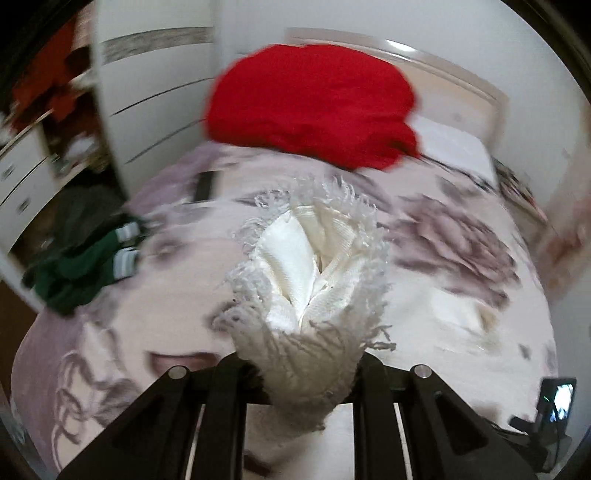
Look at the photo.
### Estimate the camera's range to the surface at (212, 318). In inches, please. Number only.
15

### Distance of the surface at (202, 309) from the lens, in inches? Number only.
15

### At which pixel can you see a red garment, and how far away, in inches? Write "None" for anything that's not in the picture.
(310, 106), 30 inches

